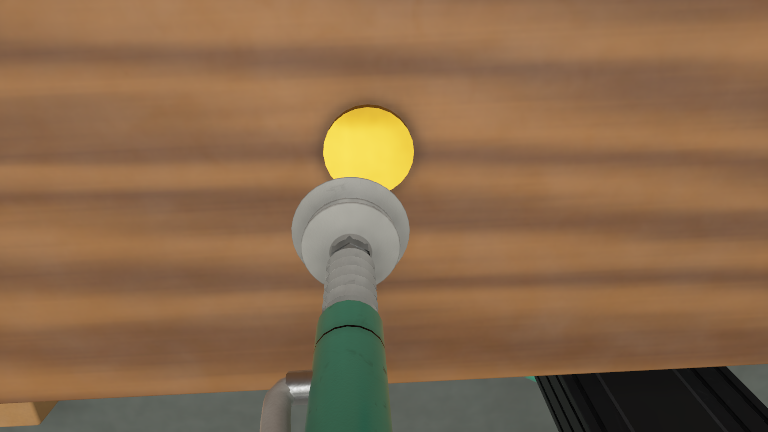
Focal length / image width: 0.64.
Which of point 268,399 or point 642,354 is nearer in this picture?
point 268,399

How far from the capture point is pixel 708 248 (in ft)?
1.150

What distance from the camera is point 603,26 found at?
0.292 m

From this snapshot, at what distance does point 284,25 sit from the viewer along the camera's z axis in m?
0.287

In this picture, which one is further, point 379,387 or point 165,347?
point 165,347

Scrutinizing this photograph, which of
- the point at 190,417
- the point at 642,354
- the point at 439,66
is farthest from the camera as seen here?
the point at 190,417

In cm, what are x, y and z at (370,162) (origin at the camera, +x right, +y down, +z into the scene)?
(-0.8, -3.3, 31.0)

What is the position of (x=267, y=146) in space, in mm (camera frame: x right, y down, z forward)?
(-74, -44, 314)

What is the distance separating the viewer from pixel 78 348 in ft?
1.211

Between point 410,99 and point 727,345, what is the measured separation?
312 mm

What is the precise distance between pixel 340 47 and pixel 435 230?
133 mm

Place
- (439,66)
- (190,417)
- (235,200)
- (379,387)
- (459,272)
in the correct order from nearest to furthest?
(379,387) < (439,66) < (235,200) < (459,272) < (190,417)

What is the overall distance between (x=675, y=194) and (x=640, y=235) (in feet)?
0.115

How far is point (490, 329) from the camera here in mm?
372

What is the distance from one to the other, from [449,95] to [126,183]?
0.701 feet

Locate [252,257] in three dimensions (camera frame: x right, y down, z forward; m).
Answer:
(-0.091, 0.029, 0.344)

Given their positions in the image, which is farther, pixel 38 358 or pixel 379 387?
pixel 38 358

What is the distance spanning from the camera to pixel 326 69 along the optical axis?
0.297 meters

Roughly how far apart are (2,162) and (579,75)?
36.3 centimetres

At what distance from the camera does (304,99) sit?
0.304 metres

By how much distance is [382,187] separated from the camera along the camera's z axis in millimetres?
183

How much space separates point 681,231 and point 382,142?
0.218 metres

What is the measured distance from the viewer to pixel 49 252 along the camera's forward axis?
0.339m
